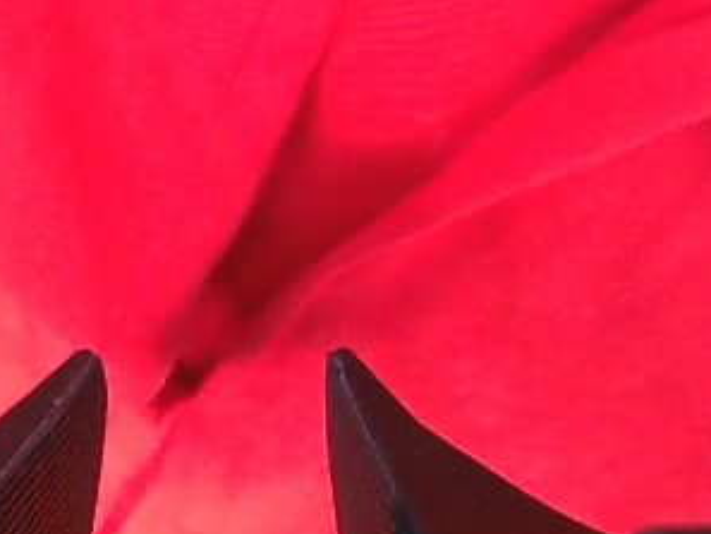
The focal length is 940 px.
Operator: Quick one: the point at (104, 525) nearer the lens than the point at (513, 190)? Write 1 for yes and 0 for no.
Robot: 0
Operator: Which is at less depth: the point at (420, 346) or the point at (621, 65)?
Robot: the point at (621, 65)
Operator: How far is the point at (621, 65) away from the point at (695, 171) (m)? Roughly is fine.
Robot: 0.02 metres
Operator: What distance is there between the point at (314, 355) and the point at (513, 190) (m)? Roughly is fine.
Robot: 0.05 metres
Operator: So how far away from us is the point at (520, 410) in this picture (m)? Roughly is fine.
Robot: 0.16 metres
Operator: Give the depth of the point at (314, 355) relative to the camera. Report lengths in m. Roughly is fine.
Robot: 0.16 metres
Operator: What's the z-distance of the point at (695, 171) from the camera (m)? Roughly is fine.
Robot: 0.14 metres
